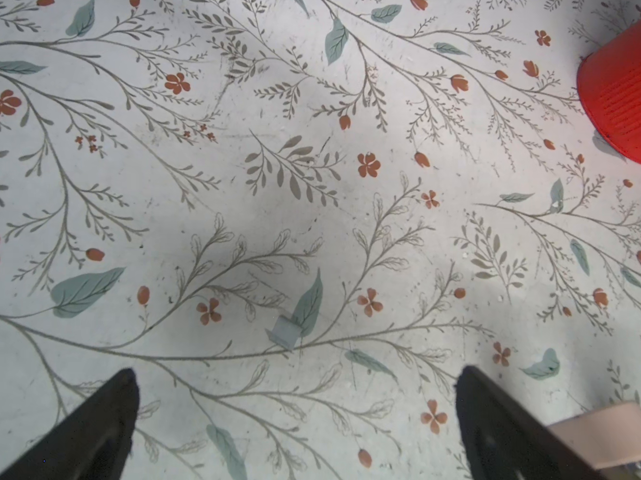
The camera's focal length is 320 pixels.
Is the lone strip at <287, 331> left or right of the gripper, and by how much?
Answer: 0.3 cm left
Please estimate how far the lone strip at <287, 331> lies ahead of the gripper tips along its pointing axis.
A) 1.8 cm
B) 3.3 cm
C) 0.9 cm
D) 6.2 cm
Answer: D
